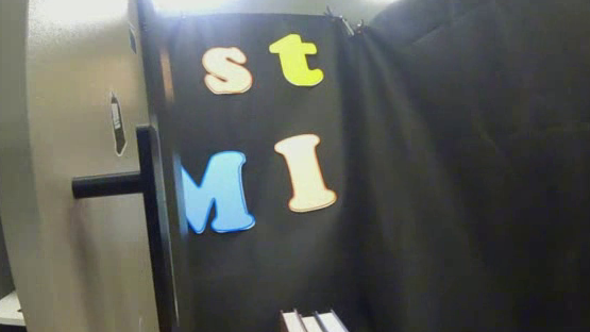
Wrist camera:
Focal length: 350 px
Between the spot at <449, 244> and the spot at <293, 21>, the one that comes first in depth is the spot at <449, 244>.
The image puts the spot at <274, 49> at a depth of 1.30 m.
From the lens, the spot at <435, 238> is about 0.95 m away.
